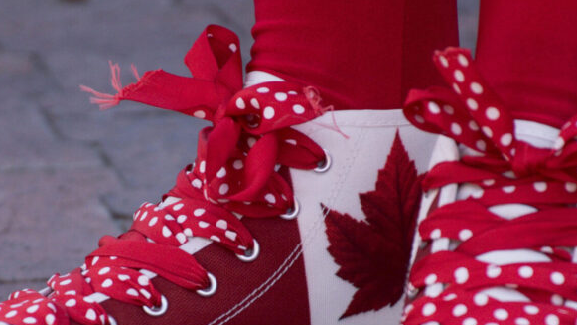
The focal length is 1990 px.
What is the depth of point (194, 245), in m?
0.77
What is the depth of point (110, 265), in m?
0.77
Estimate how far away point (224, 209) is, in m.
0.76
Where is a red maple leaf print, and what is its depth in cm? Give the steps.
Location: (377, 235)
Edge pixels: (354, 314), (397, 131)
Size in the image = sqrt((397 - 354)^2 + (314 - 131)^2) = 188 px
True size: about 7.3 cm
Distance = focal length * true size / size in the image = 1990 * 7.3 / 188 = 77.3 cm
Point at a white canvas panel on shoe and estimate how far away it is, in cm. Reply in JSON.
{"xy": [342, 196], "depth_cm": 77.0}
